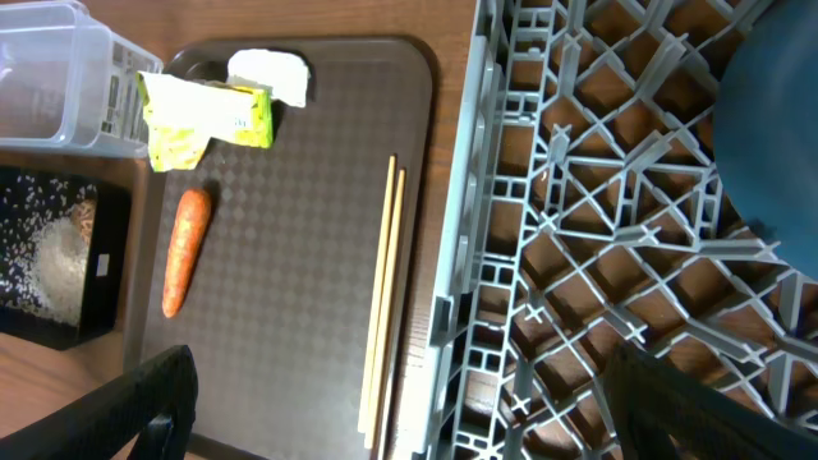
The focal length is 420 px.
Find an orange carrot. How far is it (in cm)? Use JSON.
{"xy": [194, 203], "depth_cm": 39.7}
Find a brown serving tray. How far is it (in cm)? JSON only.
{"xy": [271, 323], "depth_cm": 39.3}
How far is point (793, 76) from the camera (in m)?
0.205
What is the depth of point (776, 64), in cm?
21.0
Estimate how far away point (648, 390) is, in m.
0.075
